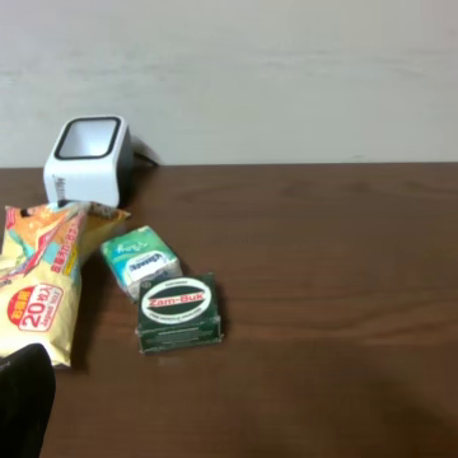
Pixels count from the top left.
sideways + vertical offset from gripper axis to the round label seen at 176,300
64 mm to the left, 117 mm down
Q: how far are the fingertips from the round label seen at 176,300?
241 mm
